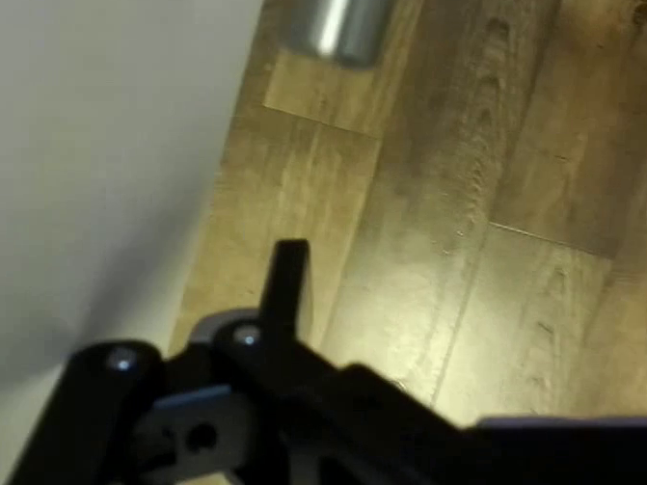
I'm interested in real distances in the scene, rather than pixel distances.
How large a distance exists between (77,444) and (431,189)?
79.2cm

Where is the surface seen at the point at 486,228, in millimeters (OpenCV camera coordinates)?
(201, -18, 859)

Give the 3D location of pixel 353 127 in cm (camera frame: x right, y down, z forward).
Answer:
(3.7, -14.3, 86.8)

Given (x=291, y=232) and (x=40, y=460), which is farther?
(x=291, y=232)

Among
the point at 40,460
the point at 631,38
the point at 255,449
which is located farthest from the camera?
the point at 631,38

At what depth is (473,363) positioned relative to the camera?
2.902 ft

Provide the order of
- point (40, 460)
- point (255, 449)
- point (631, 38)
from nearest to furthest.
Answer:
point (40, 460)
point (255, 449)
point (631, 38)

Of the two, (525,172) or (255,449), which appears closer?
(255,449)

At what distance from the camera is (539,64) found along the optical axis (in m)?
0.822

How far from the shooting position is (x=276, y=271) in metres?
0.141

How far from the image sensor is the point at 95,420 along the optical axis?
9.8 centimetres

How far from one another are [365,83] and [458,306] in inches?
11.78

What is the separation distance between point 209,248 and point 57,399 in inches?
32.37

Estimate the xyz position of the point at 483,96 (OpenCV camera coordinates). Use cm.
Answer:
(19.4, -17.7, 83.8)

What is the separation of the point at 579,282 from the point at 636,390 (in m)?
0.153

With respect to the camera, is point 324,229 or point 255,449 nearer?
point 255,449

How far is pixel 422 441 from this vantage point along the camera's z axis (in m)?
0.085

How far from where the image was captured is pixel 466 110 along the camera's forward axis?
2.767ft

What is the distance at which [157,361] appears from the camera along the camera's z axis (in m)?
0.112

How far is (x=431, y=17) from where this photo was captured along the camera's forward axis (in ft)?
2.743

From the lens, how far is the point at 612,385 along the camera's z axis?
0.864 m

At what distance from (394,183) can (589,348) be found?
315 mm

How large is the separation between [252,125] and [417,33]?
0.235 m
